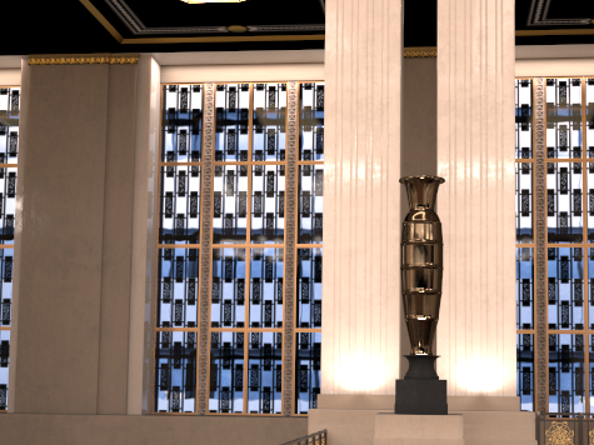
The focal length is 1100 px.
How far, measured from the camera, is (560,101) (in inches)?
680

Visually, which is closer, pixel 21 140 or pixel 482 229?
pixel 482 229

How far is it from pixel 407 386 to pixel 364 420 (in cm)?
130

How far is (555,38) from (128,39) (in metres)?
6.56

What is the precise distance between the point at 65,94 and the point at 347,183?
8847mm

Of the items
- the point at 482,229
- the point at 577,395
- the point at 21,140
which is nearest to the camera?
the point at 482,229

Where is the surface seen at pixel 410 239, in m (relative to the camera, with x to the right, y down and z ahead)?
(0.88, 0.13, 8.48)

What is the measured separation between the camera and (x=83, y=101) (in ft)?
57.8

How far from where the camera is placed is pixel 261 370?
17.3 m

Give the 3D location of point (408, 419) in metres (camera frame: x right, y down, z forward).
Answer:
(0.82, 1.46, 8.08)

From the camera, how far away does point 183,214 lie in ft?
58.5

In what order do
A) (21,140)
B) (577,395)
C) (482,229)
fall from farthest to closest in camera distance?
(21,140) > (577,395) > (482,229)

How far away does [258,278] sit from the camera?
57.4 feet

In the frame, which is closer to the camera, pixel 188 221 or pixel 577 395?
pixel 577 395

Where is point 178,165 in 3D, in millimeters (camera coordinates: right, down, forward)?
(-1913, -910, 17937)

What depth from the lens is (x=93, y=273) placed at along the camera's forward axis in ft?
56.4

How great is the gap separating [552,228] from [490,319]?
7.69m

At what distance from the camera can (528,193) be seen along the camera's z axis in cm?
1713

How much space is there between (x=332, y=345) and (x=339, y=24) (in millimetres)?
2964

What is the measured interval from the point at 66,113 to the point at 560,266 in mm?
8110

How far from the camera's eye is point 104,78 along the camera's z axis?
57.9 ft

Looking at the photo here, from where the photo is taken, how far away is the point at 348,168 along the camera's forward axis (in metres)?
10.1

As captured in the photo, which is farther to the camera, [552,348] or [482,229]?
[552,348]
